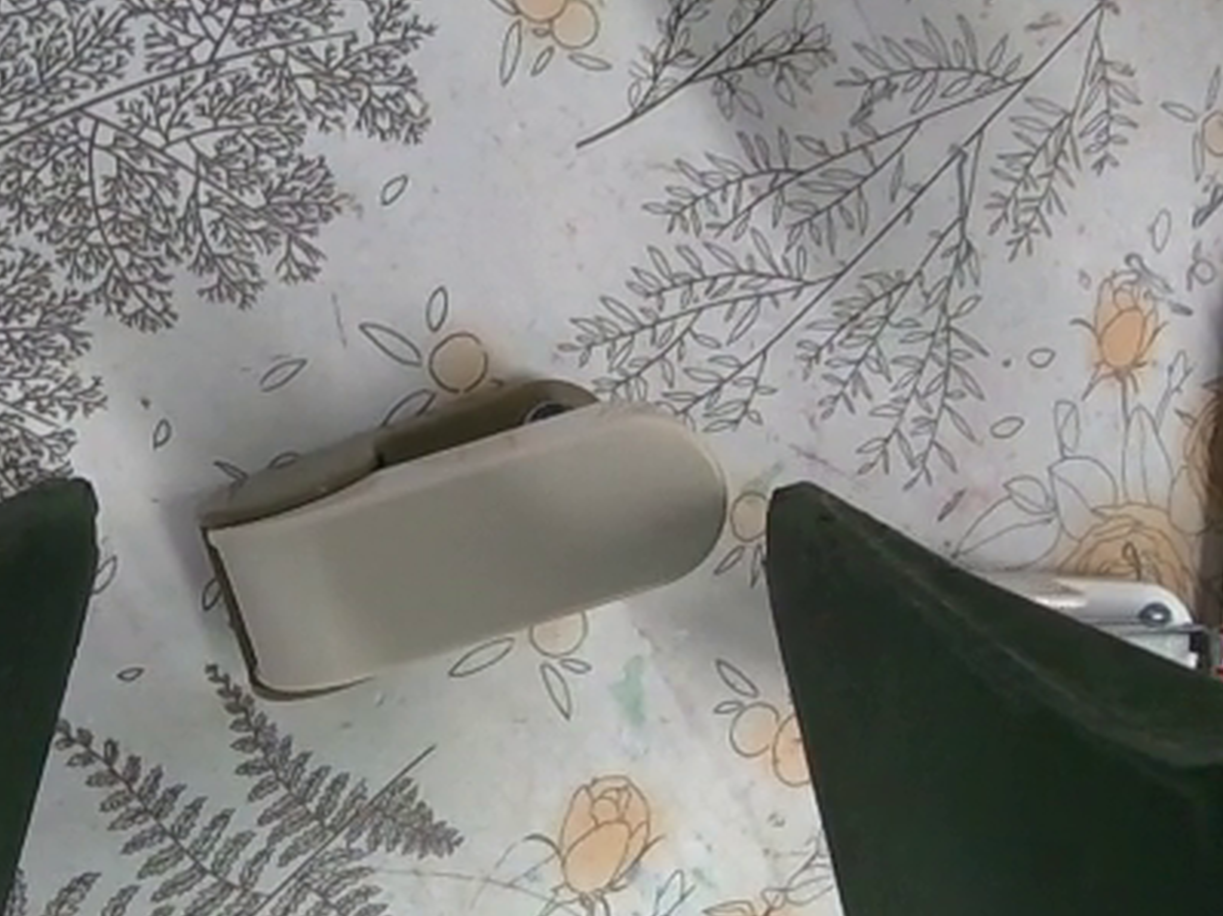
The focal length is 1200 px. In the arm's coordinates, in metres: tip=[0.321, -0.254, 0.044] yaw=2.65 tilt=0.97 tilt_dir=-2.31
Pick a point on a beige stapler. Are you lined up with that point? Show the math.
Beige stapler: pixel (519, 507)
Where the gripper would land, going straight down: (425, 504)
Error right in the picture ≈ 0.009 m
Error up in the picture ≈ -0.001 m
Picture right, in the arm's axes = (cos(yaw), sin(yaw)) = (cos(2.65), sin(2.65)) = (-0.882, 0.472)
Picture up, in the arm's axes = (-sin(yaw), cos(yaw)) = (-0.472, -0.882)
Move = error right × picture right + error up × picture up = 0.009 × (-0.882, 0.472) + (-0.001) × (-0.472, -0.882) = (-0.007, 0.005) m
Goal = tip + move = (0.321, -0.254) + (-0.007, 0.005) = (0.314, -0.249) m
Length of the move = √((-0.007)² + 0.005²) = 0.009 m
Lined up (within 0.02 m)? 0.009 < 0.02, so yes
